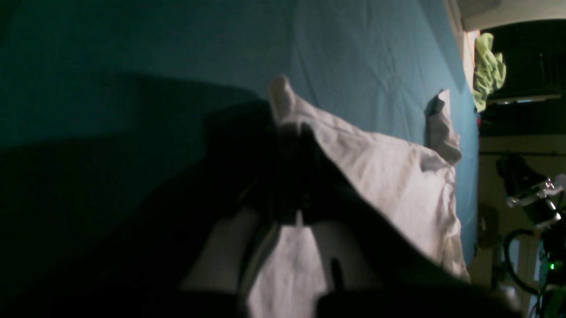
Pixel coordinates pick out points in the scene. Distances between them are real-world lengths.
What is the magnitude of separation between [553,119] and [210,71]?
3.123m

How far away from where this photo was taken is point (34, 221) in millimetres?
71

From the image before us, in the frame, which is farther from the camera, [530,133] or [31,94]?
[530,133]

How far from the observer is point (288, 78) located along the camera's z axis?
0.151 metres

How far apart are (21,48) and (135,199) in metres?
0.056

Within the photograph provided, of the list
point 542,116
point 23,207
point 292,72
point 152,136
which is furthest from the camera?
point 542,116

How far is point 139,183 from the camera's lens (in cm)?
9.1

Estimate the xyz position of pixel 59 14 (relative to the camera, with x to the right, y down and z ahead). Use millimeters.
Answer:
(-72, -47, 74)

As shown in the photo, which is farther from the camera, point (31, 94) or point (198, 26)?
point (198, 26)

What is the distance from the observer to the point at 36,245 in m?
0.071

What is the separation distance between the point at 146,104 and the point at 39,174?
3.9cm

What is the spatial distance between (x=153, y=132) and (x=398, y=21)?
0.317m

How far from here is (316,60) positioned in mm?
172

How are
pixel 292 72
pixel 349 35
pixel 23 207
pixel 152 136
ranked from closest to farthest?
pixel 23 207
pixel 152 136
pixel 292 72
pixel 349 35

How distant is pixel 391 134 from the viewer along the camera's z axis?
274 millimetres

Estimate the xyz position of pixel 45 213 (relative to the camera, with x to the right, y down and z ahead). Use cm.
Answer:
(-7.4, 1.6, 7.2)

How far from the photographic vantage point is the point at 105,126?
8.3cm

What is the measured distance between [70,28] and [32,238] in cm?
6.7

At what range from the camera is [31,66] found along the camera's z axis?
0.229 feet

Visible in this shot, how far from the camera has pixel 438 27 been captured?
45.3cm

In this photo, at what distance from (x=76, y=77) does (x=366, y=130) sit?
8.24 inches

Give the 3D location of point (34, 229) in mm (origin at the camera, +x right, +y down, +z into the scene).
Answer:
(-76, 20, 71)

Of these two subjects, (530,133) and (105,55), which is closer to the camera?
(105,55)
